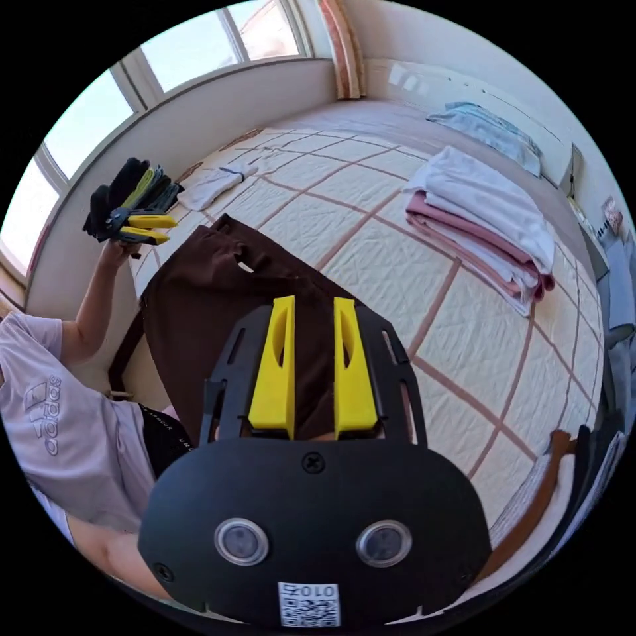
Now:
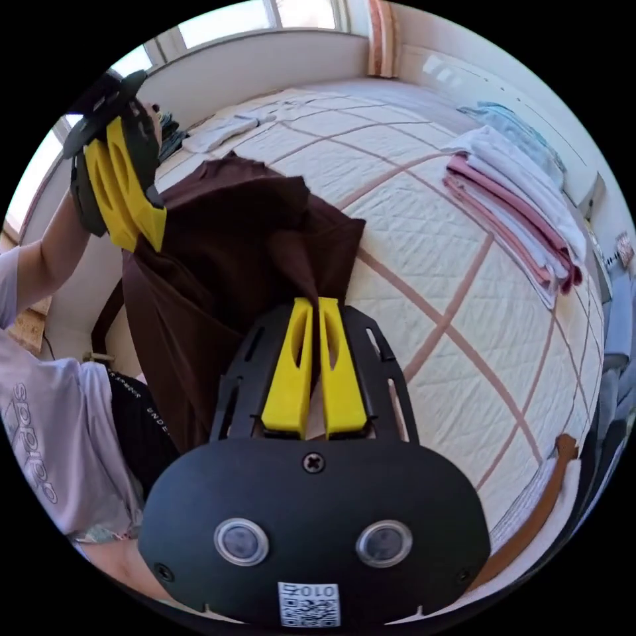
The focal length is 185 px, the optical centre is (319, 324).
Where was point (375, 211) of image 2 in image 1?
[348, 266]
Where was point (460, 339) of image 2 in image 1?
[426, 366]
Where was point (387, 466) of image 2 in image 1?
on the gripper
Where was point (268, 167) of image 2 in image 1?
[257, 231]
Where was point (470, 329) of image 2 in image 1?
[435, 356]
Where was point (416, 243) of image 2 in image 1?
[383, 290]
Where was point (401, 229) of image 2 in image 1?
[370, 280]
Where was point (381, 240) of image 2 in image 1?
[353, 293]
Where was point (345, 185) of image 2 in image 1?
[322, 245]
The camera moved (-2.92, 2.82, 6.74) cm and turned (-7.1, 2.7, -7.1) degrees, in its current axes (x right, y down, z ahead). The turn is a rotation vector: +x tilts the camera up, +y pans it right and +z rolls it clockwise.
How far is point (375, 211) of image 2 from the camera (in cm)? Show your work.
In image 1: (348, 266)
Lens distortion: too large to triangulate
Depth by eye ≈ 22.1 cm
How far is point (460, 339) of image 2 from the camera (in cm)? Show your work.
In image 1: (426, 366)
Lens distortion: too large to triangulate
Depth by eye ≈ 17.1 cm
